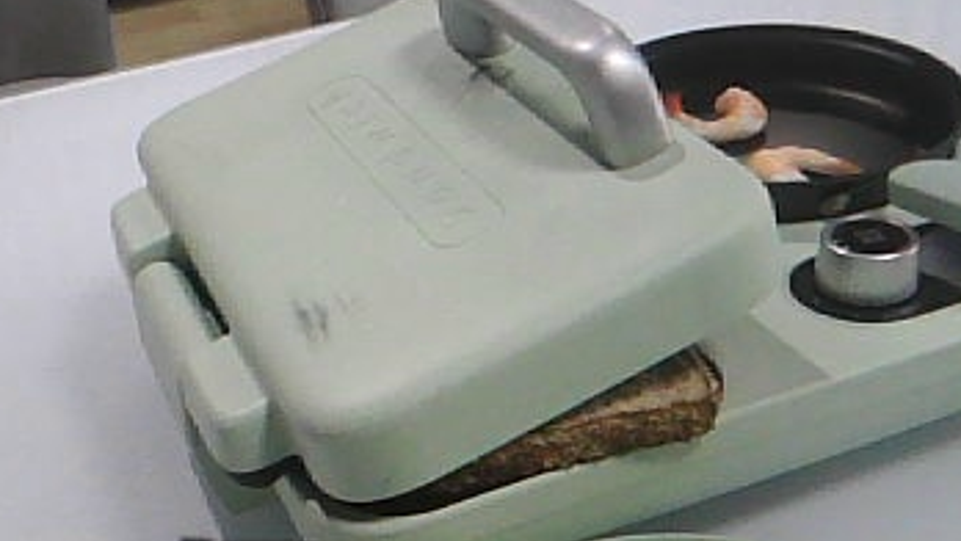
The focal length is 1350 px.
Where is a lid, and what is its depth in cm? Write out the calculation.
Pixel: (423, 260)
Edge pixels: (168, 371), (658, 104)
Apparent size = sqrt((658 - 168)^2 + (371 - 104)^2) = 558 px
Physical size: about 18.1 cm
Distance = focal length * physical size / apparent size = 1350 * 18.1 / 558 = 43.8 cm
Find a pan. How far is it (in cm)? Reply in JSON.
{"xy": [865, 97], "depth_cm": 61.4}
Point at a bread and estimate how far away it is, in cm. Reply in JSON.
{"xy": [669, 401], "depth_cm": 41.4}
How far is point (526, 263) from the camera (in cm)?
41.2
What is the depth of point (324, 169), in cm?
49.5
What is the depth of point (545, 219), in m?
0.42
